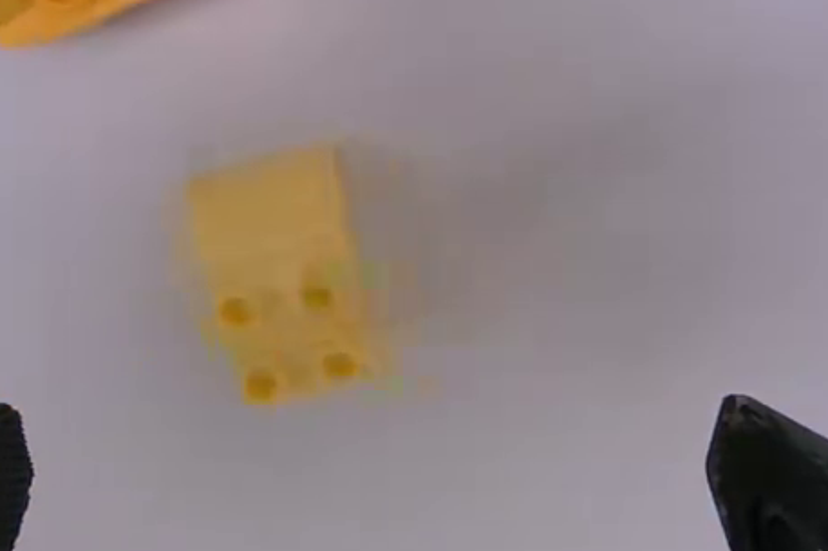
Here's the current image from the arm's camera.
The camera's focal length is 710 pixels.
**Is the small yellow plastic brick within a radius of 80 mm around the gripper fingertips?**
yes

